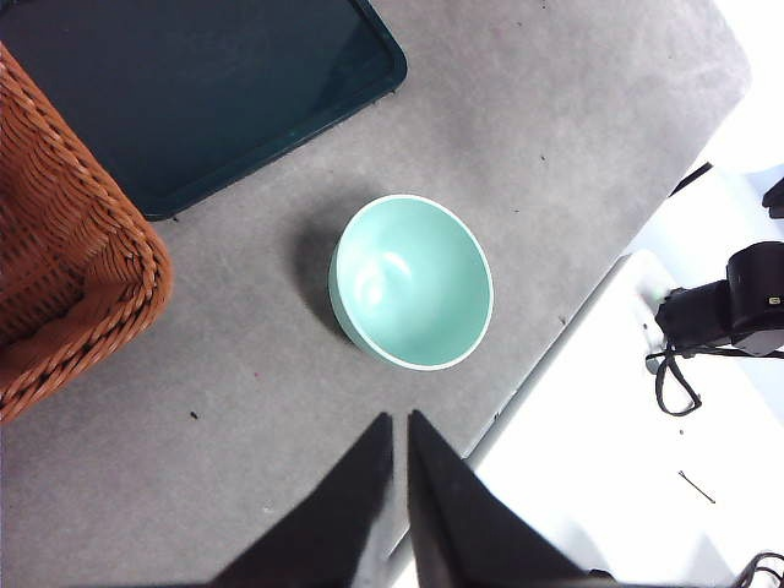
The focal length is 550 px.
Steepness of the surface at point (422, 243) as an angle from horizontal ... 58°
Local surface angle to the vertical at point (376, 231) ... 23°
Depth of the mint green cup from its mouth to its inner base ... 51 millimetres
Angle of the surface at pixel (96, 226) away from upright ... 25°
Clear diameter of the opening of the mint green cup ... 115 millimetres
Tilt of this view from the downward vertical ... 32°
